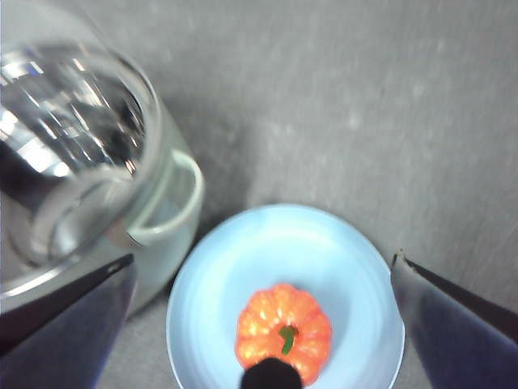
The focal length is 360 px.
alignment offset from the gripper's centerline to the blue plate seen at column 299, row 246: right by 3.4 cm and down by 10.3 cm
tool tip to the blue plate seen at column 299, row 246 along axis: 19.5 cm
